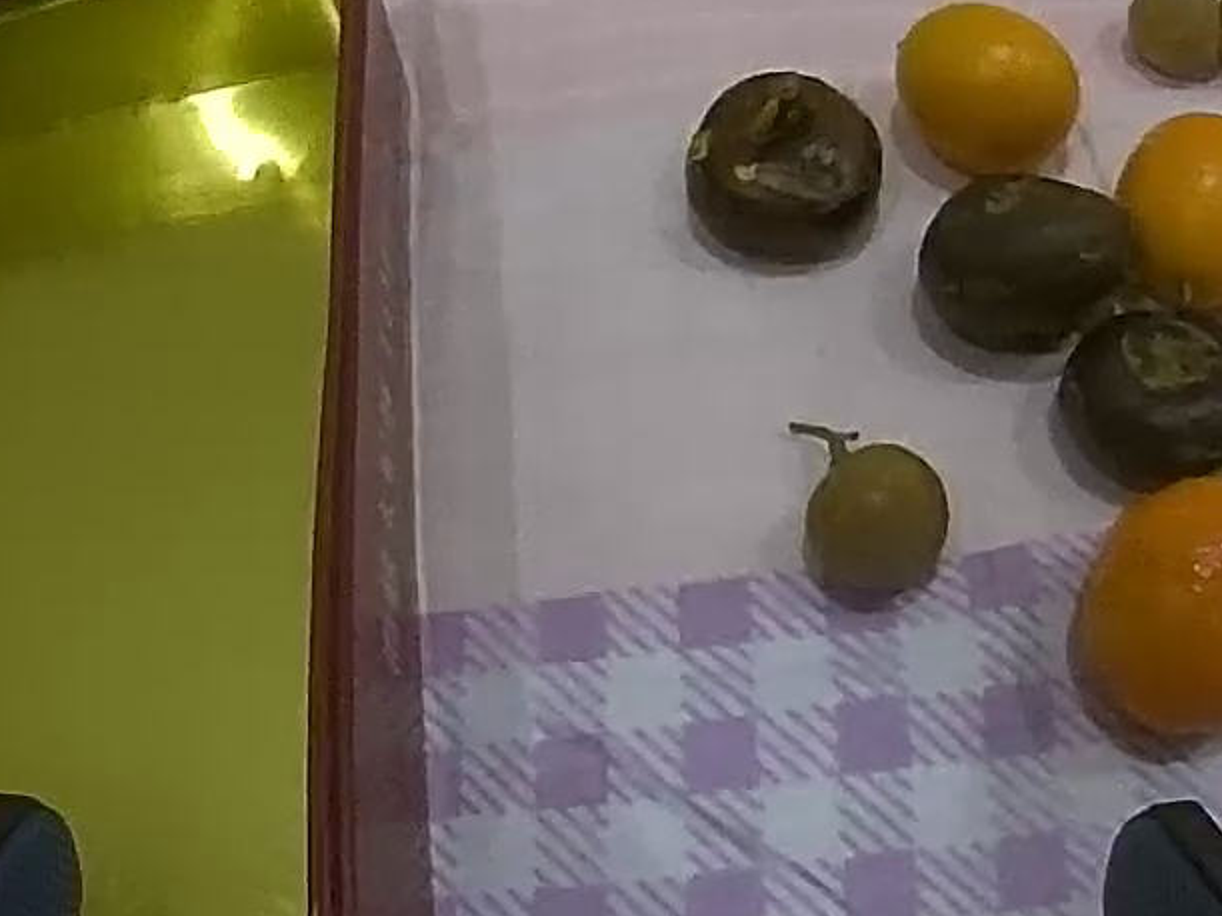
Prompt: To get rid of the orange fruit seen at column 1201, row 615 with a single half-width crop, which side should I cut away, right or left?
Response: right

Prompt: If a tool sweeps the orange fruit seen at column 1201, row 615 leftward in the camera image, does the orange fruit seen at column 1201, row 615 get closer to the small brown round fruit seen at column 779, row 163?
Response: yes

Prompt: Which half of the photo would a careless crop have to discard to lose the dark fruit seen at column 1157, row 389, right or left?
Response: right

